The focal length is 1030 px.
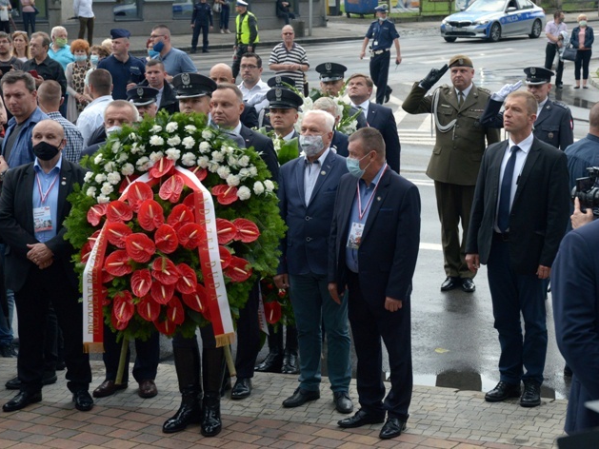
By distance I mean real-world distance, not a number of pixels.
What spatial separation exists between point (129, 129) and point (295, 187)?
1348 mm

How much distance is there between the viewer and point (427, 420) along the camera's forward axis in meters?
7.15

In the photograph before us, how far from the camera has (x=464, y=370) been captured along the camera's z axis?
848cm

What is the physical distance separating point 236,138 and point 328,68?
407 cm

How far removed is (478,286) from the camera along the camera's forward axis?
35.8ft

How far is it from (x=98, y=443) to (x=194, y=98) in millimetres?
2909

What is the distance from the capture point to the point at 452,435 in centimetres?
684

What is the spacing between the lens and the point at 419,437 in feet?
22.4

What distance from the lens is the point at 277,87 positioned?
8.65 meters

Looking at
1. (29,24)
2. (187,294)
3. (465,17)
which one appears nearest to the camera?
(187,294)

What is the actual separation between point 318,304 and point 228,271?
102cm

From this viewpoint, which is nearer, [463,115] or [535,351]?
[535,351]

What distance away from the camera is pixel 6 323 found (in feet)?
30.0

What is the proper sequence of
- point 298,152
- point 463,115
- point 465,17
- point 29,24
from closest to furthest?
point 298,152, point 463,115, point 29,24, point 465,17

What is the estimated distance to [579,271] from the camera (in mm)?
4501

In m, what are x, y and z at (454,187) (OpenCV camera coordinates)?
(1.64, -0.39, 10.91)

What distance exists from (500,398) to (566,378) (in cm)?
88

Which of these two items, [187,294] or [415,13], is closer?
[187,294]

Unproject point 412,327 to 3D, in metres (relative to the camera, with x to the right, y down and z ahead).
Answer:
(1.05, 0.96, 9.59)

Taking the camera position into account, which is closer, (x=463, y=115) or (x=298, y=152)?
(x=298, y=152)

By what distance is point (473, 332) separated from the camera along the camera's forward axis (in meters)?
9.41

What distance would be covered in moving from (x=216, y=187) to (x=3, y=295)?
2887mm

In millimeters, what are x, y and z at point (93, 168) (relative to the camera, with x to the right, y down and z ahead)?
(-1422, -385, 7128)
